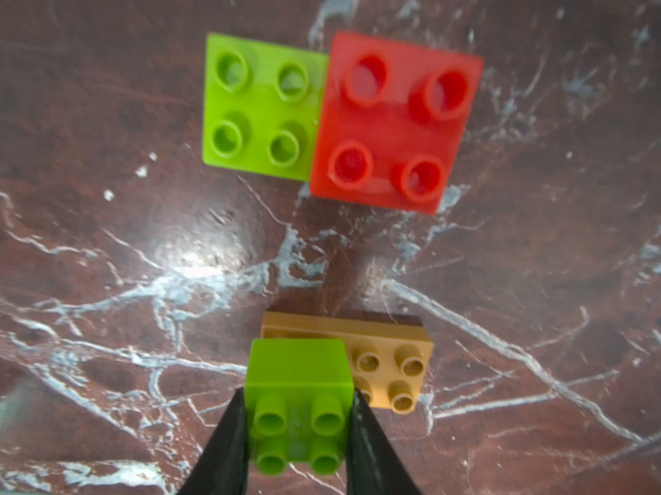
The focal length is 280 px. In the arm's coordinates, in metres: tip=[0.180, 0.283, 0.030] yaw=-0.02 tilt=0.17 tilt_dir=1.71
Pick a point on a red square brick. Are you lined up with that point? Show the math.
Red square brick: pixel (395, 120)
Spot straight below the gripper: (297, 401)
Gap right in the picture: about 0.021 m
Gap up in the picture: about 0.081 m
Picture right, in the arm's axes = (cos(yaw), sin(yaw)) = (cos(-0.02), sin(-0.02)) = (1.000, -0.020)
Picture up, in the arm's axes = (-sin(yaw), cos(yaw)) = (0.020, 1.000)
Move = gap right * picture right + gap up * picture up = 0.021 * (1.000, -0.020) + 0.081 * (0.020, 1.000) = (0.023, 0.081) m
Target = tip + move = (0.180, 0.283) + (0.023, 0.081) = (0.203, 0.364) m
Length of the move = sqrt(0.023^2 + 0.081^2) = 0.084 m
Lined up (within 0.02 m)? 0.084 >= 0.02, so no
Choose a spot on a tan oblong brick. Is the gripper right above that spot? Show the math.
Tan oblong brick: pixel (391, 364)
Spot straight below the gripper: (297, 401)
Gap right in the picture: about 0.036 m
Gap up in the picture: about 0.004 m
Picture right, in the arm's axes = (cos(yaw), sin(yaw)) = (cos(-0.02), sin(-0.02)) = (1.000, -0.020)
Picture up, in the arm's axes = (-sin(yaw), cos(yaw)) = (0.020, 1.000)
Move = gap right * picture right + gap up * picture up = 0.036 * (1.000, -0.020) + 0.004 * (0.020, 1.000) = (0.036, 0.003) m
Target = tip + move = (0.180, 0.283) + (0.036, 0.003) = (0.216, 0.286) m
Length of the move = sqrt(0.036^2 + 0.003^2) = 0.036 m
Lined up (within 0.02 m)? 0.036 >= 0.02, so no
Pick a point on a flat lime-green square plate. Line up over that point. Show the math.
Flat lime-green square plate: pixel (261, 106)
Spot straight below the gripper: (297, 401)
Gap right in the picture: about -0.011 m
Gap up in the picture: about 0.087 m
Picture right, in the arm's axes = (cos(yaw), sin(yaw)) = (cos(-0.02), sin(-0.02)) = (1.000, -0.020)
Picture up, in the arm's axes = (-sin(yaw), cos(yaw)) = (0.020, 1.000)
Move = gap right * picture right + gap up * picture up = -0.011 * (1.000, -0.020) + 0.087 * (0.020, 1.000) = (-0.009, 0.087) m
Target = tip + move = (0.180, 0.283) + (-0.009, 0.087) = (0.171, 0.370) m
Length of the move = sqrt((-0.009)^2 + 0.087^2) = 0.087 m
Lined up to begin with (within 0.02 m)? 0.087 >= 0.02, so no
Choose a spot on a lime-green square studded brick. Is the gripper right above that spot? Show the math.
Lime-green square studded brick: pixel (299, 372)
Spot straight below the gripper: (297, 401)
Gap right in the picture: about 0.001 m
Gap up in the picture: about 0.015 m
Picture right, in the arm's axes = (cos(yaw), sin(yaw)) = (cos(-0.02), sin(-0.02)) = (1.000, -0.020)
Picture up, in the arm's axes = (-sin(yaw), cos(yaw)) = (0.020, 1.000)
Move = gap right * picture right + gap up * picture up = 0.001 * (1.000, -0.020) + 0.015 * (0.020, 1.000) = (0.001, 0.015) m
Target = tip + move = (0.180, 0.283) + (0.001, 0.015) = (0.181, 0.298) m
Length of the move = sqrt(0.001^2 + 0.015^2) = 0.015 m
Lined up (within 0.02 m)? 0.015 < 0.02, so yes
